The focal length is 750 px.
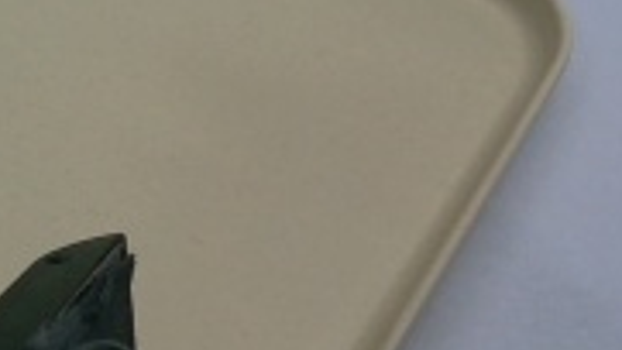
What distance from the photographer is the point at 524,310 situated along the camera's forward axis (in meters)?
0.175

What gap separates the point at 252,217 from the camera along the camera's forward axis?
18.4 cm

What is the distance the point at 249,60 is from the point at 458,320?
0.303 feet

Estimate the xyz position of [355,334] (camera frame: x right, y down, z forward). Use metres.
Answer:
(0.010, 0.036, 0.167)

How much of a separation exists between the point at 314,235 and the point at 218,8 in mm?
80

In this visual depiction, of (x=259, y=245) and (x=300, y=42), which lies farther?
(x=300, y=42)

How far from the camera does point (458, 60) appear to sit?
21.2 centimetres

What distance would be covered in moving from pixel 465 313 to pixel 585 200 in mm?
47

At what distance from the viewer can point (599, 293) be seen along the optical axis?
0.584 ft

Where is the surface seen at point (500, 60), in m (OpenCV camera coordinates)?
(0.053, -0.032, 0.211)

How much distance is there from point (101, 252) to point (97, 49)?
0.133 meters

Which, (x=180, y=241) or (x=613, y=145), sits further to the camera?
(x=613, y=145)

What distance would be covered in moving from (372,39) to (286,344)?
94 mm

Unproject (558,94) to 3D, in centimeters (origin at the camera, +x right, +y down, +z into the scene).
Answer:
(7.0, -2.3, 21.2)

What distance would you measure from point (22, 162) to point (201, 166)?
0.045 metres

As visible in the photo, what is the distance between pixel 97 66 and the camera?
0.688 ft

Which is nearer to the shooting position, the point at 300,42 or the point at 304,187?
the point at 304,187

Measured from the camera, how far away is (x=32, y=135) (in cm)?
19.6

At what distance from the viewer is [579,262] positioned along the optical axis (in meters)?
0.183

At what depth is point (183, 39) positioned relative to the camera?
21.6 centimetres

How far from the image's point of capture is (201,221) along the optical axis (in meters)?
0.183
